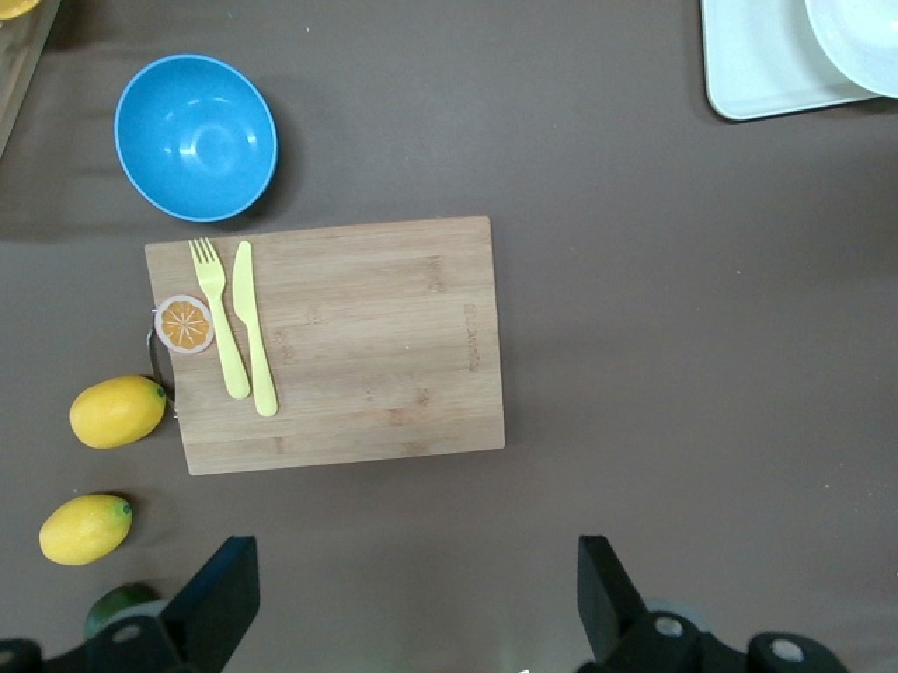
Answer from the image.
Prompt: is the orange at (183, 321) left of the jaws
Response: Yes.

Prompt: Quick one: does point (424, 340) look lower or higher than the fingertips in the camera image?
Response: Higher.

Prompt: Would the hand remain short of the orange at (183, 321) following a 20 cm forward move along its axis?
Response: Yes.

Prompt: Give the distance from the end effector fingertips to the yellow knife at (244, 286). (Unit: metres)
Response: 0.417 m.

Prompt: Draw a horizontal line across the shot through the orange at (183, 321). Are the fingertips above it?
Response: No.

